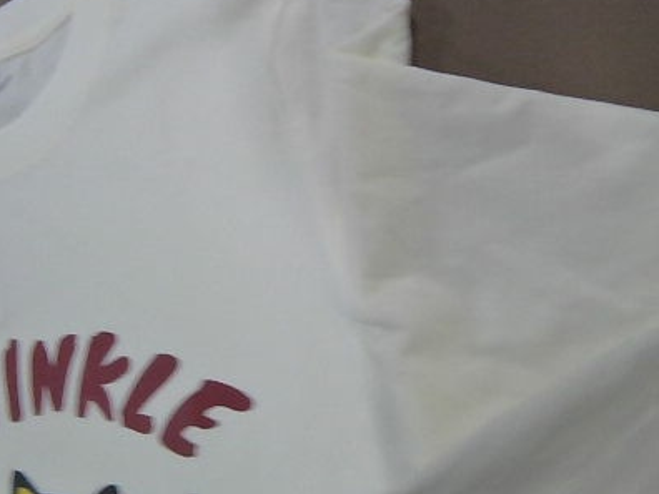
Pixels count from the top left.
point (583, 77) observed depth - 28.7 cm.
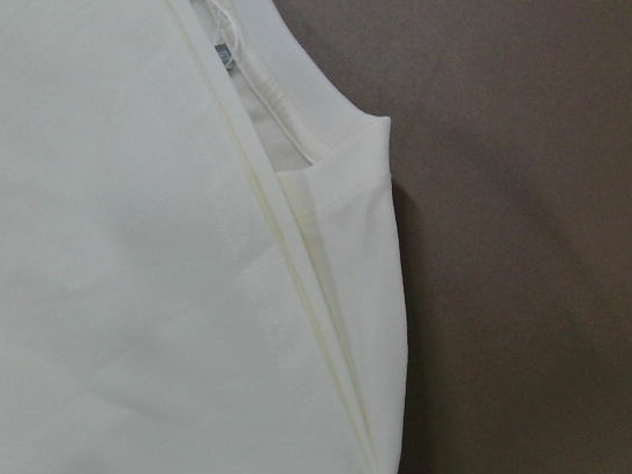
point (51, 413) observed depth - 24.5 cm.
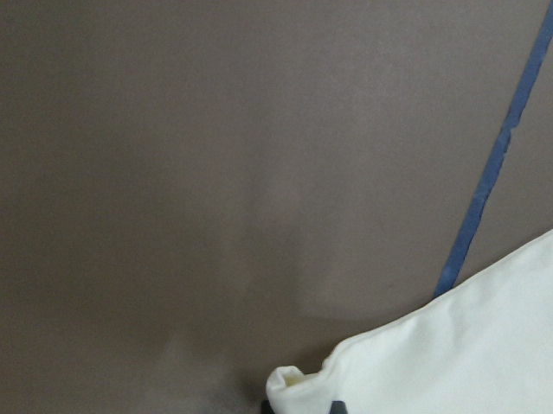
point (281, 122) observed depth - 17.1 cm.
